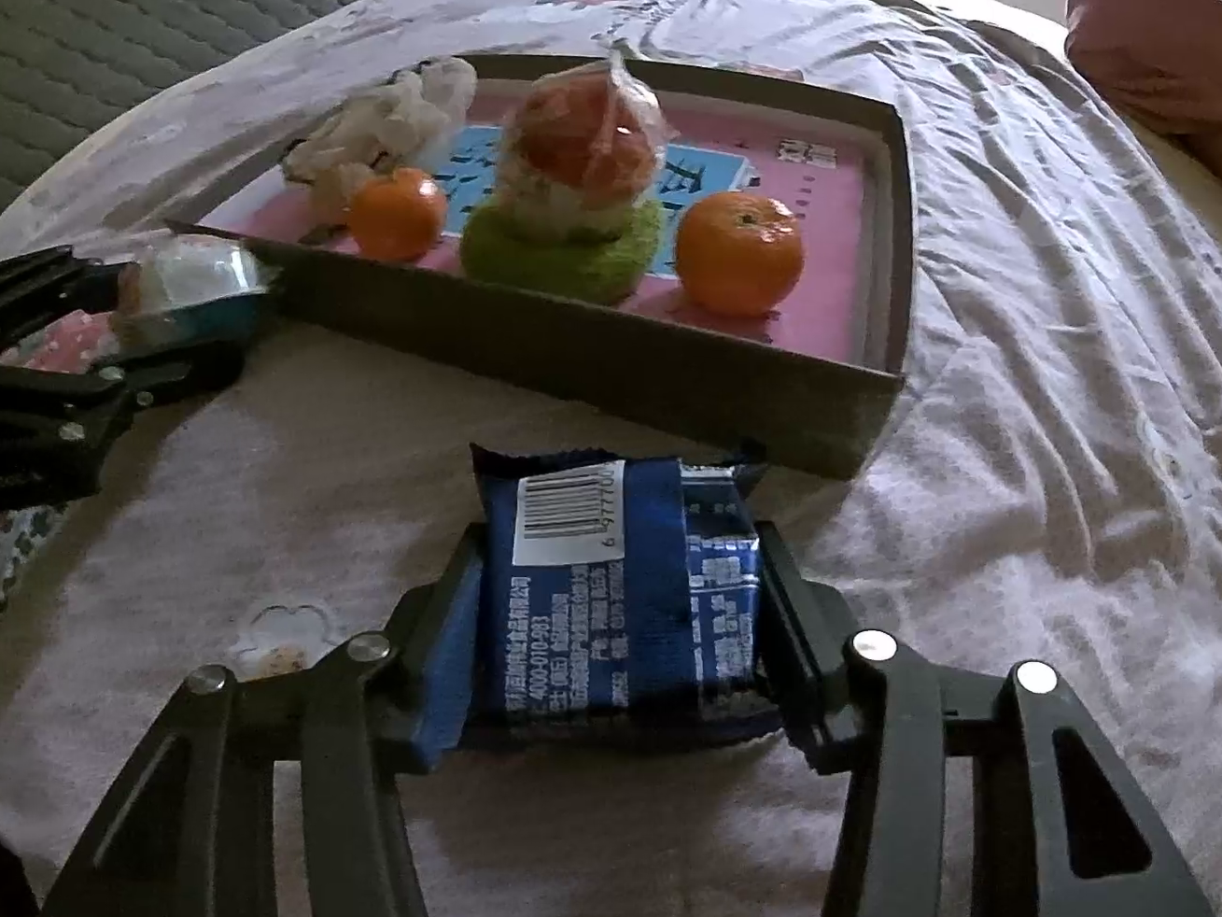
**The orange at x=740, y=255 less wide than 0.02 m? (Y/N)**
N

**Which of these two is further from the camera: the orange at x=740, y=255, the blue foil snack packet?**
The orange

**How far apart, point to point, are the orange at x=740, y=255 and the blue foil snack packet at x=621, y=571?**
0.097 m

